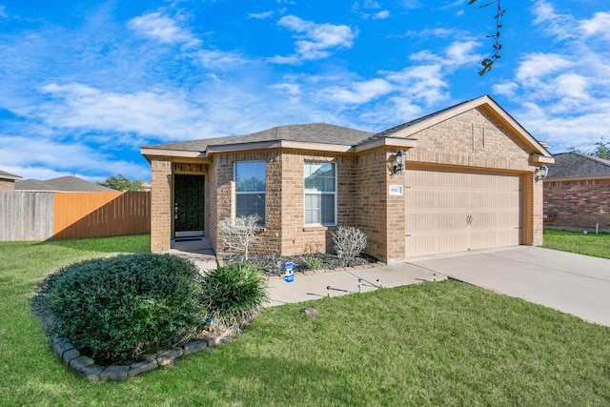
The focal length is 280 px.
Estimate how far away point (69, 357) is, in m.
3.035
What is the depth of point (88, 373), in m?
2.783
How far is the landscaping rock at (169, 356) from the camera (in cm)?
306.2
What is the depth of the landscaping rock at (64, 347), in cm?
320.0
